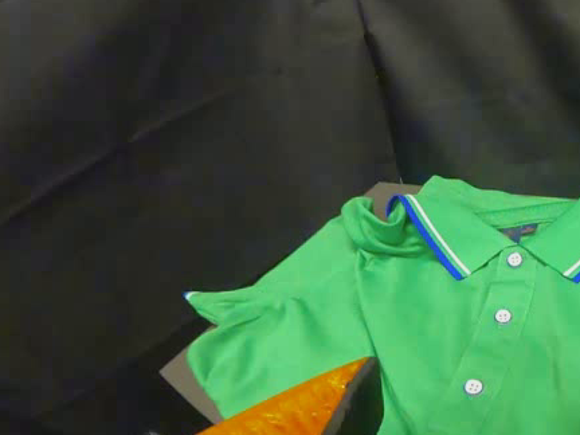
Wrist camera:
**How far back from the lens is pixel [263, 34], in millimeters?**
734 mm

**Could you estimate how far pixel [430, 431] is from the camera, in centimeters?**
19.1 cm

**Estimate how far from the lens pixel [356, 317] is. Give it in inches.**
11.7 in

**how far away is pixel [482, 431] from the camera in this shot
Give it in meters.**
0.179 m

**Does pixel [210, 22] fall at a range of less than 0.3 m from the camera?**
no

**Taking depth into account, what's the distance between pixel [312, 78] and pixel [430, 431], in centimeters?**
73.2 cm

